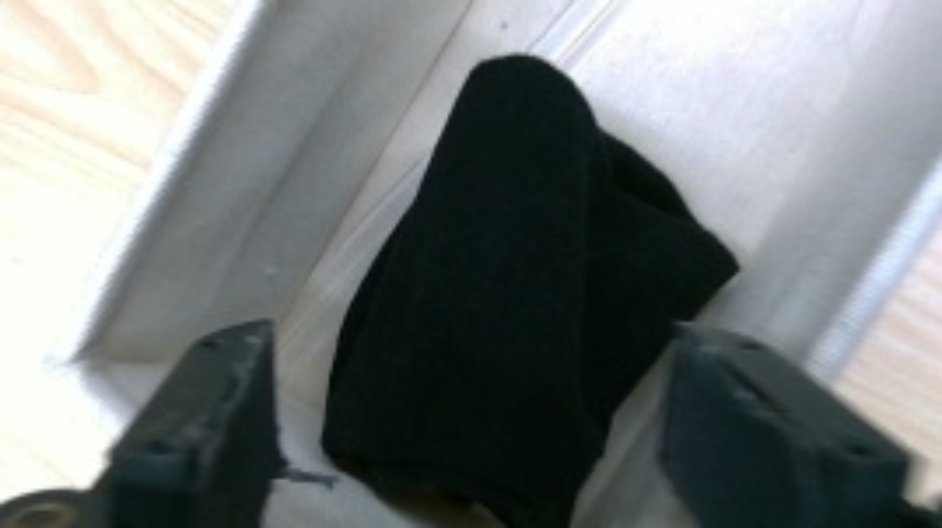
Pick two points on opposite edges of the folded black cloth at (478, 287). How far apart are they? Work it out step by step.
Actual size ≈ 6.3 cm
Opposite edges: (392, 231), (633, 387)
Apparent size = √((633 − 392)² + (387 − 231)²) = 287 px
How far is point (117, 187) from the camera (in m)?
0.23
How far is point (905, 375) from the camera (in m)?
0.20
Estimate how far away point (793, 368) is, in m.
0.08
